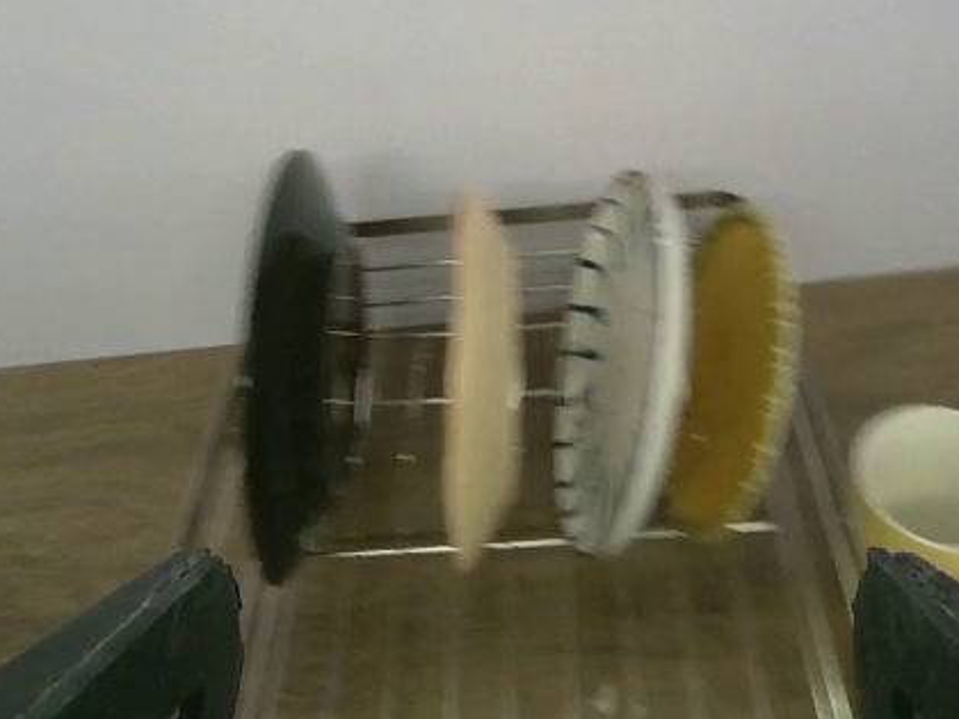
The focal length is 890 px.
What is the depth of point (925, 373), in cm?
58.3
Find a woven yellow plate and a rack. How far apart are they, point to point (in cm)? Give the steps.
Woven yellow plate: pixel (747, 300), depth ≈ 43.9 cm
Rack: pixel (656, 688), depth ≈ 45.1 cm
Difference across the image ≈ 20.2 cm
Depth difference = 45.1 - 43.9 = 1.2 cm
Total distance = √(difference across the image² + depth difference²) = √(20.2² + 1.2²) = 20.2 cm
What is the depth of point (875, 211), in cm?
61.5
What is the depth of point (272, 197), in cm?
40.3
